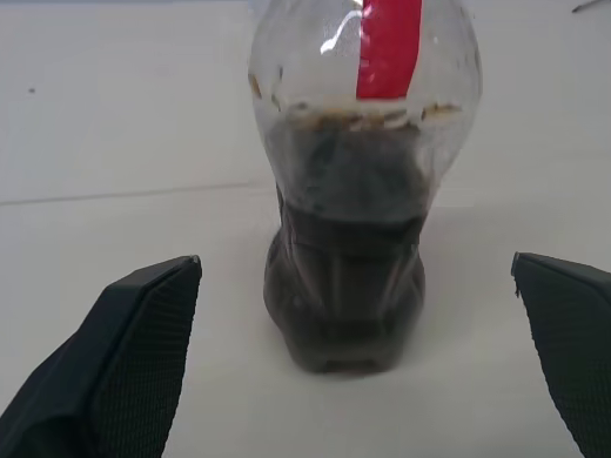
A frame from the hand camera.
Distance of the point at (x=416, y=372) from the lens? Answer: about 6 inches
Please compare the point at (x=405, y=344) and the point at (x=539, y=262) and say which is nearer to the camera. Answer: the point at (x=539, y=262)
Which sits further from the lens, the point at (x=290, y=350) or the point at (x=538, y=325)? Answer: the point at (x=290, y=350)
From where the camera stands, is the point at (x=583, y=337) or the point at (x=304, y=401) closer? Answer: the point at (x=583, y=337)
